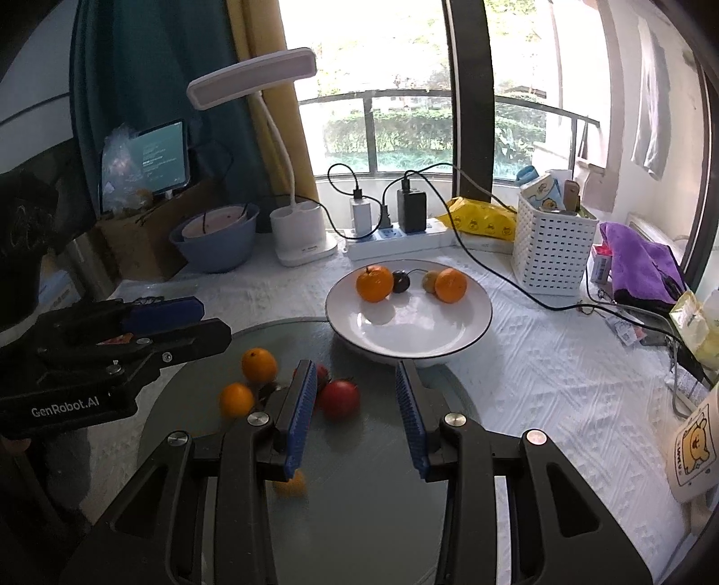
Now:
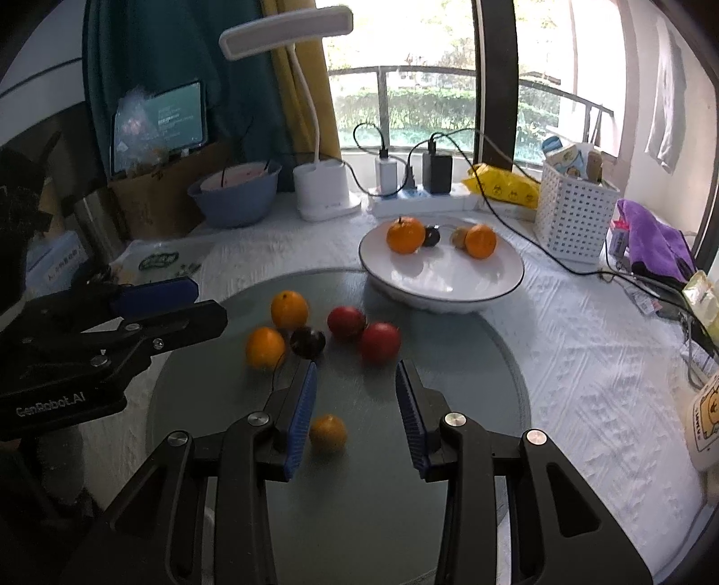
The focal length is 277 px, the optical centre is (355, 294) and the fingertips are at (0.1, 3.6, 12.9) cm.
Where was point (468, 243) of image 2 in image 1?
[437, 288]
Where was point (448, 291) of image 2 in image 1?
[413, 344]
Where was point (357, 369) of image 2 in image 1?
[321, 423]
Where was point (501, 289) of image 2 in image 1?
[467, 337]
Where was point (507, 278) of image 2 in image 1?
[475, 324]
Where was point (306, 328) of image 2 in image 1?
[274, 383]
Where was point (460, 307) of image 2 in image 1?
[423, 361]
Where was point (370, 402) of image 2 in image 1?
[331, 454]
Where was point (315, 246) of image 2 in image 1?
[289, 293]
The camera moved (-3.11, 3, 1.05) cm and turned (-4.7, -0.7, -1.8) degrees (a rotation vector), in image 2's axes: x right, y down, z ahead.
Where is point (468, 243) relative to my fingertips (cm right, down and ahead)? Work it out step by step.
Match in image 1: (437, 288)
Lens distortion: too large to triangulate
Depth by eye ≈ 29.7 cm
Right of the camera ≈ 13.0 cm
Down from the camera ≈ -5.9 cm
From the fingertips = (right, down, depth) − fingertips = (13.0, -5.9, 29.7) − (0.1, 3.6, 12.9) = (12.9, -9.5, 16.8) cm
Between the fingers? no
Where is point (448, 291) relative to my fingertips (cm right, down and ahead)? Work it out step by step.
Match in image 1: (413, 344)
Lens distortion: too large to triangulate
Depth by eye ≈ 26.3 cm
Right of the camera ≈ 9.2 cm
Down from the camera ≈ -0.3 cm
From the fingertips = (right, down, depth) − fingertips = (9.2, -0.3, 26.3) − (0.1, 3.6, 12.9) = (9.1, -3.9, 13.4) cm
Between the fingers? no
